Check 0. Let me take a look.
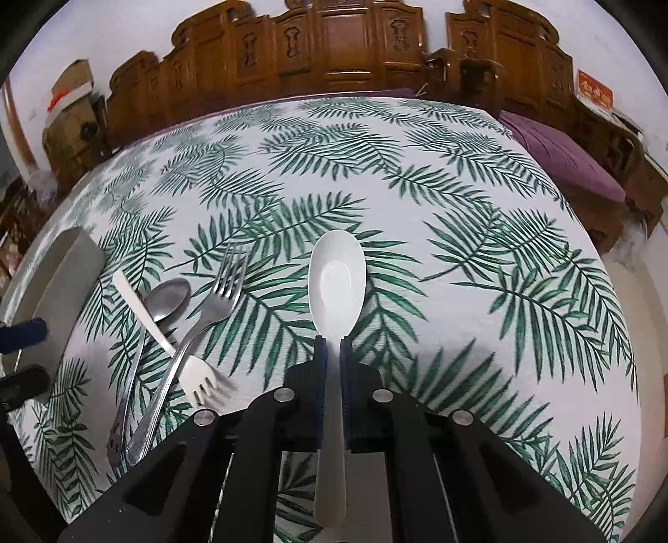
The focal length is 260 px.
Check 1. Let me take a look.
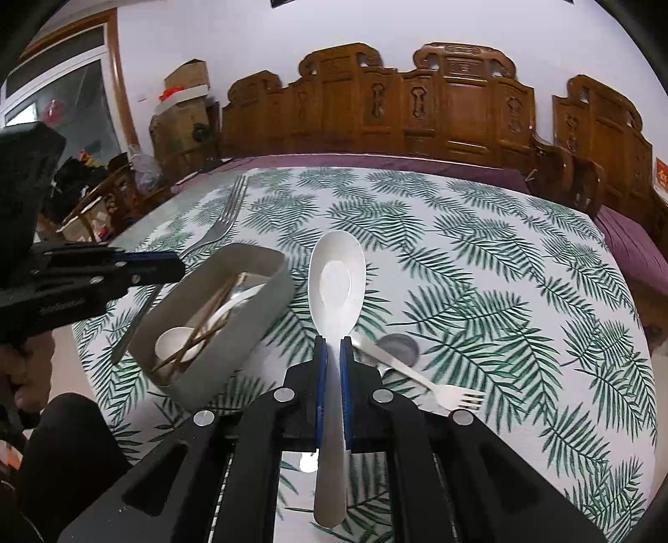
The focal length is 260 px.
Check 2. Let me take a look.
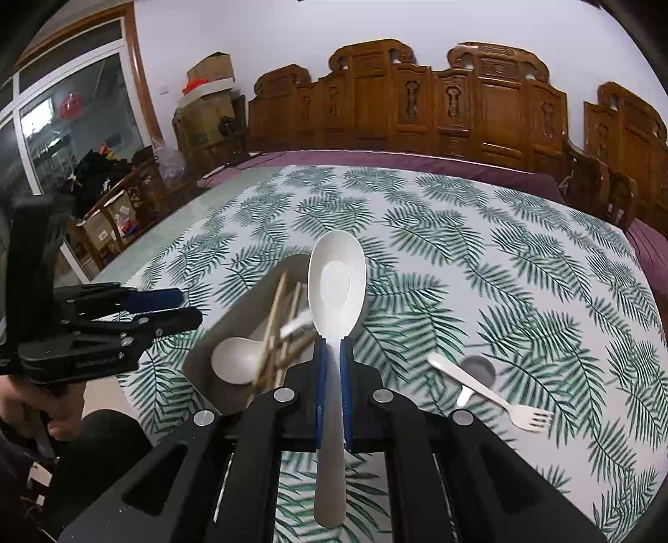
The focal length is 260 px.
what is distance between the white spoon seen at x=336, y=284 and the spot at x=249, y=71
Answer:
roughly 2251 mm
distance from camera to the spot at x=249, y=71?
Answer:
roughly 1469 mm
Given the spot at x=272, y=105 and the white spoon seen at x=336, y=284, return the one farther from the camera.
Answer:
the spot at x=272, y=105
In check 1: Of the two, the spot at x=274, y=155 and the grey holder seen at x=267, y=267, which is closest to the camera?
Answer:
the grey holder seen at x=267, y=267
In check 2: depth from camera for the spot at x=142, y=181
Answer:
roughly 963 mm
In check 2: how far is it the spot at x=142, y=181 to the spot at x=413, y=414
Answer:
roughly 1439 mm
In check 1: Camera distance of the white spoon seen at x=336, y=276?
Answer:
roughly 143 mm
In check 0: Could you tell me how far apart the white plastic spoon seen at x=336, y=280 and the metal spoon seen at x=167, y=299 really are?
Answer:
roughly 138 mm
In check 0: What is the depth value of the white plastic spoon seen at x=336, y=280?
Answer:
roughly 141 mm
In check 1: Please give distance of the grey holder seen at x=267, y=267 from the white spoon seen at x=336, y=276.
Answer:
roughly 218 mm
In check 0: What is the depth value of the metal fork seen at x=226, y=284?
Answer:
roughly 178 mm
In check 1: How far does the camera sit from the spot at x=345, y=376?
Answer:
roughly 92 mm
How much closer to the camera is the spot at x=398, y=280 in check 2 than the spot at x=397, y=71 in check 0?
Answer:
469 mm
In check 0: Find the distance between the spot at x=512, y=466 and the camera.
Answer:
roughly 41 mm
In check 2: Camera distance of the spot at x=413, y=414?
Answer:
roughly 69 mm
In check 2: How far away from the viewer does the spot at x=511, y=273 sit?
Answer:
roughly 314 mm
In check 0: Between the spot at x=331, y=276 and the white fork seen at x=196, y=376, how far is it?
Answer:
roughly 105 mm
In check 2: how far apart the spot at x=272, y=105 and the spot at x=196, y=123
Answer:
roughly 604 mm
